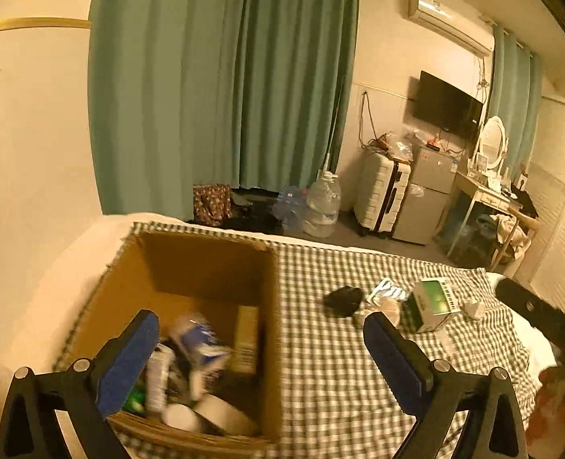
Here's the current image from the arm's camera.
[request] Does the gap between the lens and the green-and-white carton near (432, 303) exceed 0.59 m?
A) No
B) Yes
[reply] A) No
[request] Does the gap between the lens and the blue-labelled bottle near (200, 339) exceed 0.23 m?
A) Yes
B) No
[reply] A) Yes
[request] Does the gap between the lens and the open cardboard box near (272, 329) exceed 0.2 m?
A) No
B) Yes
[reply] B) Yes
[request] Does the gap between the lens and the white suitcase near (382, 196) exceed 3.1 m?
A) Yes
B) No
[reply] B) No
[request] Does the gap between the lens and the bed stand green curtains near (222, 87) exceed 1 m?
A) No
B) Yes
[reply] B) Yes
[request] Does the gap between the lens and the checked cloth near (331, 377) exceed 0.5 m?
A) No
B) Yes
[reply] A) No
